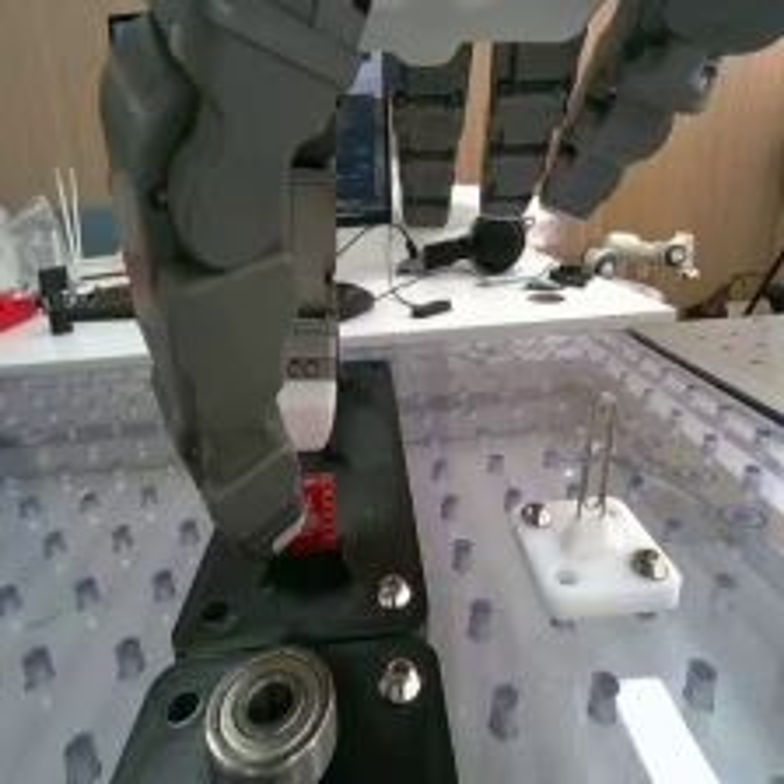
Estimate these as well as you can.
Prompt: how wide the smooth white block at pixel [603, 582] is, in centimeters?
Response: Around 4 centimeters across.

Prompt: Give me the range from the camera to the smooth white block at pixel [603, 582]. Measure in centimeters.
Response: Somewhere near 13 centimeters.

